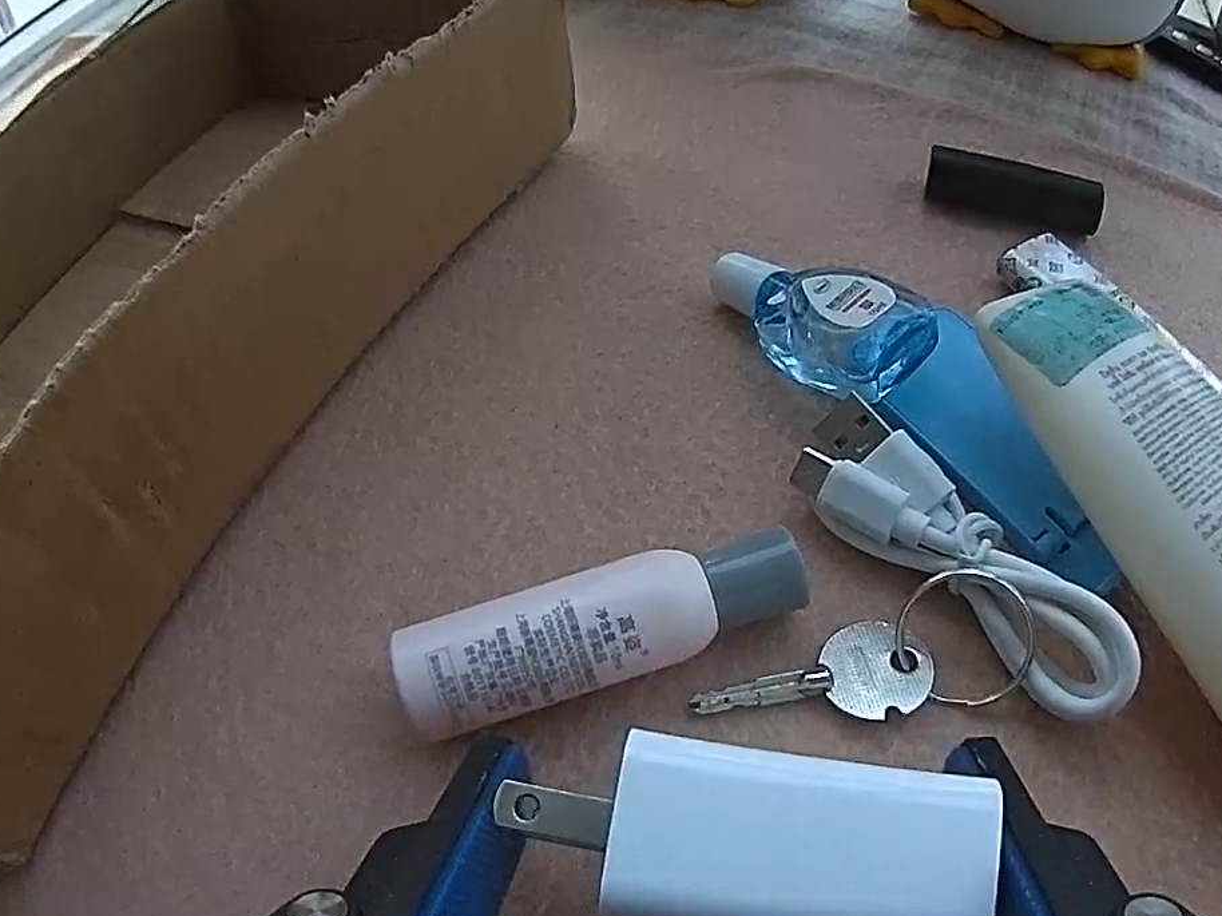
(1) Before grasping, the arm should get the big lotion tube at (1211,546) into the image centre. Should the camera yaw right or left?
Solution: right
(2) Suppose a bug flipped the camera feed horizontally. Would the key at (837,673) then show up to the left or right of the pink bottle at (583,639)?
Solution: left
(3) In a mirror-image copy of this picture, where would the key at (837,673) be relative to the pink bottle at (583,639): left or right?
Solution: left
